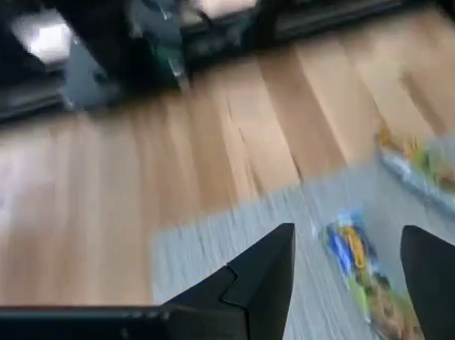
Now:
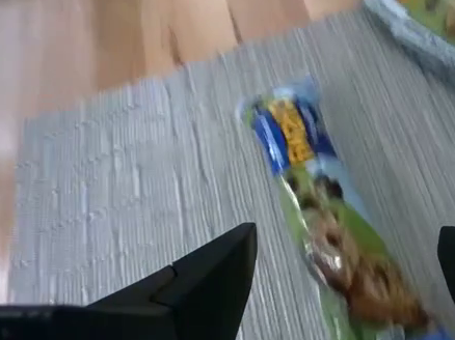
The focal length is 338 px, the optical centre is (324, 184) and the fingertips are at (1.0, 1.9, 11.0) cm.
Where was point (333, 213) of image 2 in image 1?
[386, 296]
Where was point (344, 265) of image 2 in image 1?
[396, 328]
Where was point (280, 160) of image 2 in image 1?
[350, 266]
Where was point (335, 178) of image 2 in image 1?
[384, 275]
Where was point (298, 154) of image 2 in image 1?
[361, 262]
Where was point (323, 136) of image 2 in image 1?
[371, 247]
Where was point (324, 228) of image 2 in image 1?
[381, 307]
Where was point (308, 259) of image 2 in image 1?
[373, 327]
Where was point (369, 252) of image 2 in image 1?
[409, 319]
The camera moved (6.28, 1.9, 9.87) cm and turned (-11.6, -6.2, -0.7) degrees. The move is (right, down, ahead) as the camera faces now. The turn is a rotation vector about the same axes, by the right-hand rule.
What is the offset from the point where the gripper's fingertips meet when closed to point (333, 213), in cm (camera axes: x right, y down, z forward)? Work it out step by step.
Match in image 1: (386, 296)
Lens distortion: small
Corrected for the turn = (386, 296) rotated by (11.6, 6.2, 0.7) degrees = (420, 227)
Shift in x = 420 − 333 = 87 px
Pixels from centre = 420 − 324 = 96 px
Depth = (focal length × move right − pixels from centre × move ahead) / shift = (338 × 6.28 − 96 × 9.87) / 87 = (2122.64 − 947.52) / 87 = 1175.12 / 87 = 13.5 cm
Right of the camera = (x − centre x) × depth / focal length = (333 − 324) × 13.5 / 338 = 0.4 cm
Down from the camera = (y − centre y) × depth / focal length = (213 − 184) × 13.5 / 338 = 1.2 cm
From the fingertips = (right, down, depth) − fingertips = (0.4, 1.2, 13.5) − (1.0, 1.9, 11.0) = (-0.6, -0.7, 2.5) cm
Would the fingertips close on that exact spot? no
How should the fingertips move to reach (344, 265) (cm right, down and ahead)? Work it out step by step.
Match in image 1: (396, 328)
Lens distortion: small
Corrected for the turn = (396, 328) rotated by (11.6, 6.2, 0.7) degrees = (428, 256)
Shift in x = 428 − 344 = 84 px
Pixels from centre = 428 − 324 = 104 px
Depth = (focal length × move right − pixels from centre × move ahead) / shift = (338 × 6.28 − 104 × 9.87) / 84 = (2122.64 − 1026.48) / 84 = 1096.16 / 84 = 13.0 cm
Right of the camera = (x − centre x) × depth / focal length = (344 − 324) × 13.0 / 338 = 0.8 cm
Down from the camera = (y − centre y) × depth / focal length = (265 − 184) × 13.0 / 338 = 3.1 cm
From the fingertips = (right, down, depth) − fingertips = (0.8, 3.1, 13.0) − (1.0, 1.9, 11.0) = (-0.2, 1.2, 2.0) cm
Would the fingertips close on that exact spot? no
